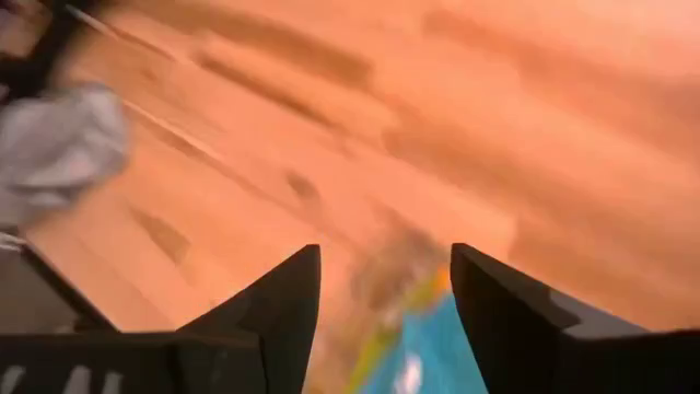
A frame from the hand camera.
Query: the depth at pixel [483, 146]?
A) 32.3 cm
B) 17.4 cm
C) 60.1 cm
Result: A
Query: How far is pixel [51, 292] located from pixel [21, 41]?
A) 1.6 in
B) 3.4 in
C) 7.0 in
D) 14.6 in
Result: D
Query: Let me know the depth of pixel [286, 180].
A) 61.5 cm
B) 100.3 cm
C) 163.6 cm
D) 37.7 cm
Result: D
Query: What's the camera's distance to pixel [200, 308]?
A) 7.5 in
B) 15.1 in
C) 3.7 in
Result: B
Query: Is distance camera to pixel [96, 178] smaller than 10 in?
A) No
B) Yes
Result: A
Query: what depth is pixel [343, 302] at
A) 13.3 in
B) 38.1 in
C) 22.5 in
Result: A
